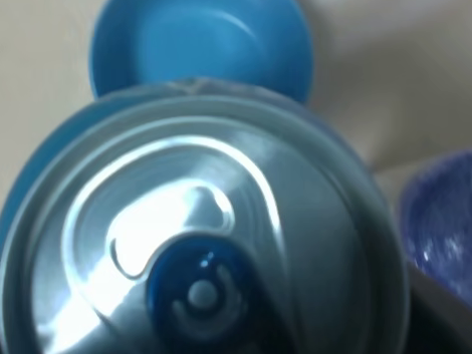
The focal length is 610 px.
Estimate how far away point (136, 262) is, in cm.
8.7
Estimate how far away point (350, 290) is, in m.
0.09
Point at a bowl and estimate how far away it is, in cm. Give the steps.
Pixel: (201, 21)
Edge pixels: (96, 22), (307, 28)
Size in pixels = sqrt((307 - 96)**2 + (28 - 22)**2) = 211 px
Physical size ~ 11.4 cm
Depth = focal length * physical size / size in pixels = 610 * 11.4 / 211 = 33.0 cm
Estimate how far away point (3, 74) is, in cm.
36.8
